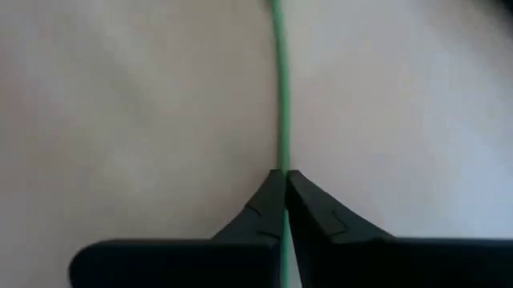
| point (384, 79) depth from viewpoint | 11.2 centimetres |
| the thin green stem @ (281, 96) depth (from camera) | 10.9 centimetres |
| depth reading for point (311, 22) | 11.3 centimetres |
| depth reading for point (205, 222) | 10.2 centimetres |
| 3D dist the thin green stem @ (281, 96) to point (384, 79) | 4.6 centimetres |
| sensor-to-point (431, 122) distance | 11.1 centimetres |
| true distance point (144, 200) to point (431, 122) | 12.4 centimetres |
